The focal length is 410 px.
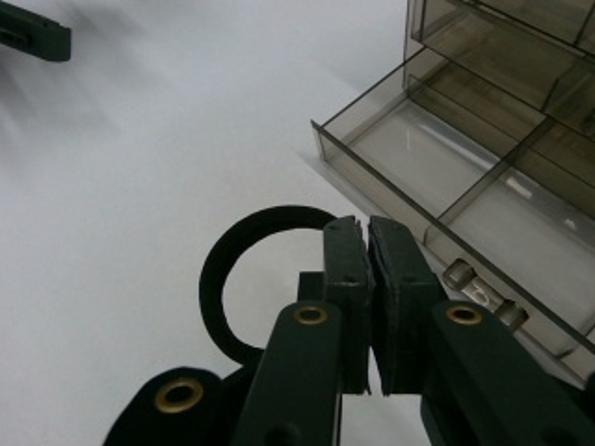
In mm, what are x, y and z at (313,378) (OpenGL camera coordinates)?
(2, -21, -54)

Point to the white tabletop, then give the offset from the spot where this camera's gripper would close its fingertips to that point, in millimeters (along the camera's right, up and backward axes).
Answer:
(121,186), offset (-119, 28, -132)

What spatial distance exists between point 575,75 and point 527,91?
23mm

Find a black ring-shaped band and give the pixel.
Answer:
(235, 279)

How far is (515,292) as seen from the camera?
14.4 centimetres

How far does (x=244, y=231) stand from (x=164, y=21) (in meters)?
0.291

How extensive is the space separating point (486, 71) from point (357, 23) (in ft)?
0.444

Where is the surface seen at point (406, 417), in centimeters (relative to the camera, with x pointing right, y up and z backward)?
(4.3, -7.6, -15.5)

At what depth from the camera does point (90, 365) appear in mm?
190

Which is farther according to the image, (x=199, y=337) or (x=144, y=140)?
(x=144, y=140)

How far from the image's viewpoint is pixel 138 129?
26.7 centimetres

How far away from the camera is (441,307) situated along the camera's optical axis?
6.8 cm

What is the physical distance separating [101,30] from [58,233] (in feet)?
0.627

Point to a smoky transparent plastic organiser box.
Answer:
[530,119]

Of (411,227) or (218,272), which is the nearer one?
(218,272)

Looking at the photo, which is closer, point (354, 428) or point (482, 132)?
point (354, 428)

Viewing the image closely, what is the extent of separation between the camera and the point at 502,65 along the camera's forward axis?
17.2 centimetres

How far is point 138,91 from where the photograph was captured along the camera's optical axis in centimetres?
28.6

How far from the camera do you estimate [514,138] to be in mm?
191

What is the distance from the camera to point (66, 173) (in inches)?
10.11
